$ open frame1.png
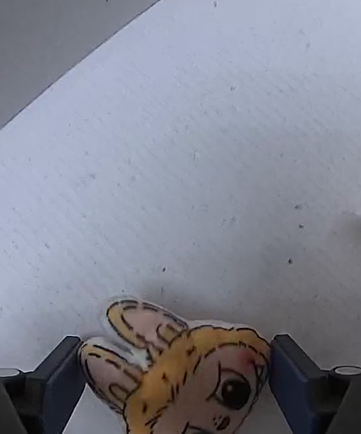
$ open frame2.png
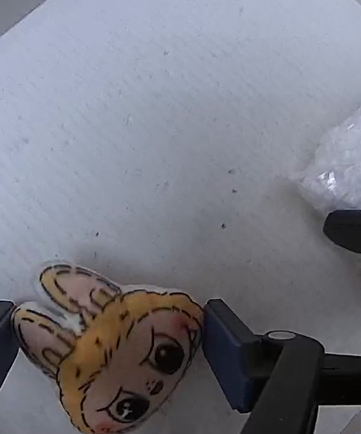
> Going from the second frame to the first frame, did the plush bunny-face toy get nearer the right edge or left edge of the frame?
Right edge.
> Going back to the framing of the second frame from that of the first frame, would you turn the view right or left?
Right.
